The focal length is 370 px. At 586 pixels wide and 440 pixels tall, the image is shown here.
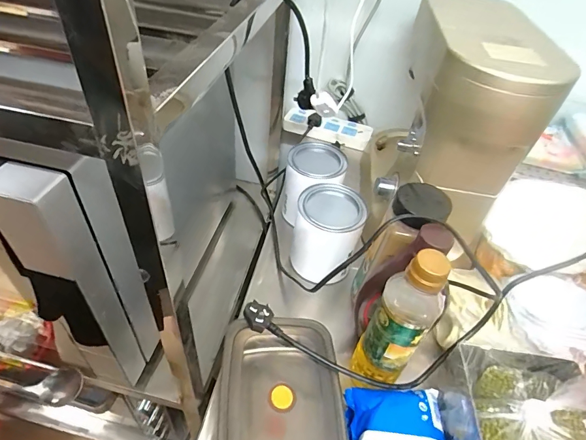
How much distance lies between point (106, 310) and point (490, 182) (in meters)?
0.519

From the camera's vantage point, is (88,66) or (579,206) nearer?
(88,66)

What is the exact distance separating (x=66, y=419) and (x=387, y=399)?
0.984 metres

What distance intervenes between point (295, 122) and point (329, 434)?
655 mm

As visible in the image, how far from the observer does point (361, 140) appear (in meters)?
0.825

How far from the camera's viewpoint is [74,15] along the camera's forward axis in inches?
7.55

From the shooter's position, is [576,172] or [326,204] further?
[576,172]

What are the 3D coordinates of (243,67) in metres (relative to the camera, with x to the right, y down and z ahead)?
(-0.112, -0.345, 0.814)

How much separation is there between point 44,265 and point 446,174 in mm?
501

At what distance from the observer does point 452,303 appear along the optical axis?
50.4cm

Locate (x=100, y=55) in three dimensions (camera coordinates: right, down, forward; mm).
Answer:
(-111, -94, 205)

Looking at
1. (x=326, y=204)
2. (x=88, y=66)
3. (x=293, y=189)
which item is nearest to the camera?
(x=88, y=66)

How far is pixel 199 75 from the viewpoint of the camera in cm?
87.6

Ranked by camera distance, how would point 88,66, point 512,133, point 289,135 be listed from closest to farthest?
1. point 88,66
2. point 512,133
3. point 289,135

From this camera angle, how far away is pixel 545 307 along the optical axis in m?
0.458

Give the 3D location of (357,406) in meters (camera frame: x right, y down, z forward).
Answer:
(0.072, 0.209, 0.417)

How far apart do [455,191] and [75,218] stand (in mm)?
468

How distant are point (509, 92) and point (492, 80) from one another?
23 mm

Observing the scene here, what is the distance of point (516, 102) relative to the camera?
387mm

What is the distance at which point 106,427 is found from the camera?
98.5 cm

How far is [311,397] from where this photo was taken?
1.653 feet

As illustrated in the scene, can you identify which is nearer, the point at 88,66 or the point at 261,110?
the point at 88,66

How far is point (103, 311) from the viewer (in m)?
0.460
